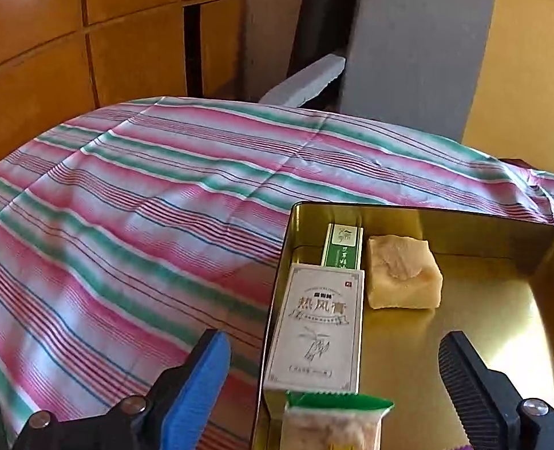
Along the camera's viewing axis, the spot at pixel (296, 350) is 19 cm out.
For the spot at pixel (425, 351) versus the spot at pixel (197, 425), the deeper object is the spot at pixel (425, 351).
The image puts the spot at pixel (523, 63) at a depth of 70 cm.
